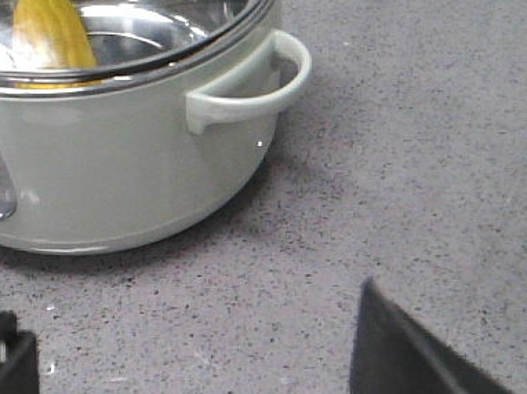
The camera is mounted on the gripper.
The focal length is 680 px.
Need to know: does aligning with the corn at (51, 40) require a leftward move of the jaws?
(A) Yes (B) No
(A)

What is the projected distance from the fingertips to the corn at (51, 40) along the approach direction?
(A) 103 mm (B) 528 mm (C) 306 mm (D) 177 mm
(C)

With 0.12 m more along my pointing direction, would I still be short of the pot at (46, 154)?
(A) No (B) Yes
(B)

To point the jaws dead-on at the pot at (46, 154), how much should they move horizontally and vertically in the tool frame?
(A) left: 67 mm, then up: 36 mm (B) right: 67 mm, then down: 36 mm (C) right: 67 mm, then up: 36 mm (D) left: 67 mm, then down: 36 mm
(D)

